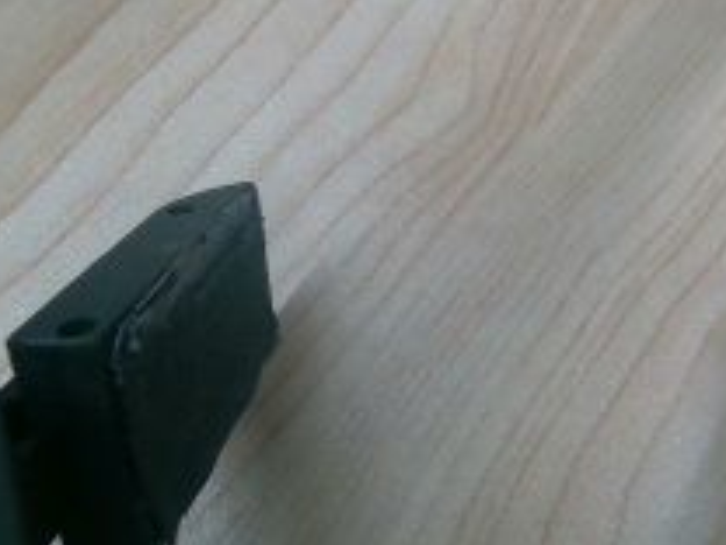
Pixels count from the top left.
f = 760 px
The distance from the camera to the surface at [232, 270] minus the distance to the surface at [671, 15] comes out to -3.2 cm.
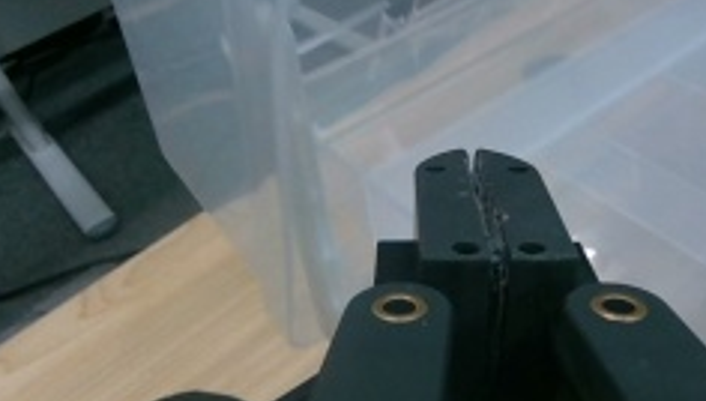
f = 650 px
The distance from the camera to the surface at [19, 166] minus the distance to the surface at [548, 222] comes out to 152.7 cm.
